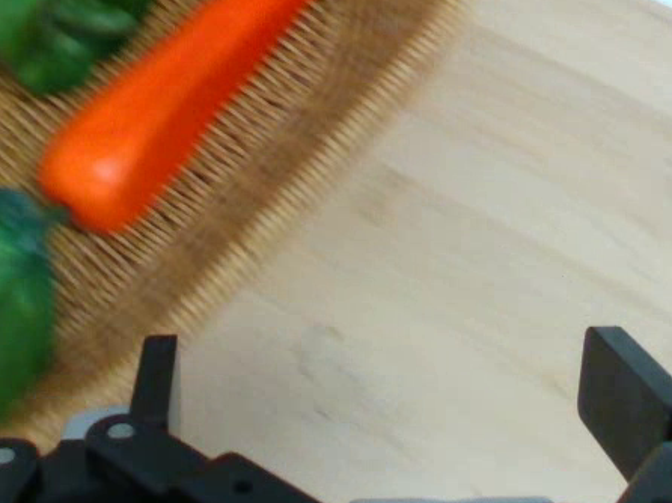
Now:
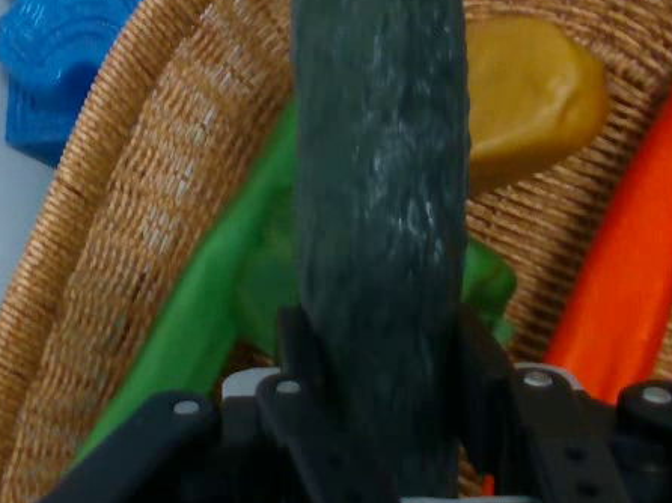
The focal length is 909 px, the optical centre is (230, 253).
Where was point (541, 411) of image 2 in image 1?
on the gripper
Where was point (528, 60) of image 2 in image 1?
out of view
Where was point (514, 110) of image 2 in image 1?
out of view
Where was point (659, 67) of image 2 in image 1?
out of view
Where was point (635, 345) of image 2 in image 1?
[206, 50]
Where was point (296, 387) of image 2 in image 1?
on the gripper
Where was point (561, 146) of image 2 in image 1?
out of view
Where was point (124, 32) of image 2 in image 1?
out of view
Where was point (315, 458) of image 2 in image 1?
on the gripper
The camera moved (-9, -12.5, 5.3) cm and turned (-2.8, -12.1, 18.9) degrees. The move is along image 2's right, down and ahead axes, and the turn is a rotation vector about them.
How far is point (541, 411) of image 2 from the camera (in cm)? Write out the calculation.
Match in image 1: it moves with the camera, so can't triangulate
Estimated depth: about 13.6 cm
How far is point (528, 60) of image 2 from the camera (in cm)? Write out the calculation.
Match in image 1: out of view, so can't triangulate
Estimated depth: about 28.5 cm
